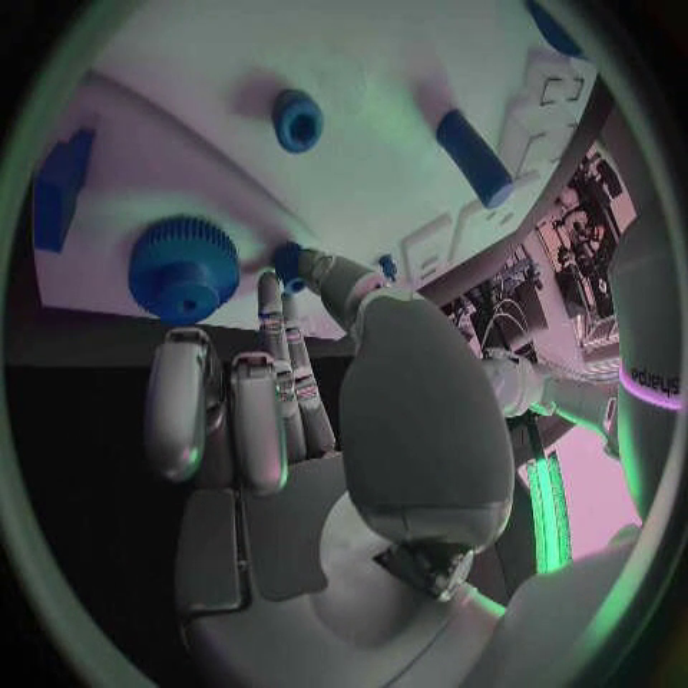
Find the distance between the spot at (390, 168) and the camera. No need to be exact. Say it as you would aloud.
Nine centimetres
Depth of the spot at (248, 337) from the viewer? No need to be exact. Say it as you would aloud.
Twenty-two centimetres
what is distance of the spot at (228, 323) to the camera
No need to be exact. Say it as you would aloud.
Sixteen centimetres
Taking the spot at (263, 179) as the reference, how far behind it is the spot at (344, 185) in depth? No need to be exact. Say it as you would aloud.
Two centimetres
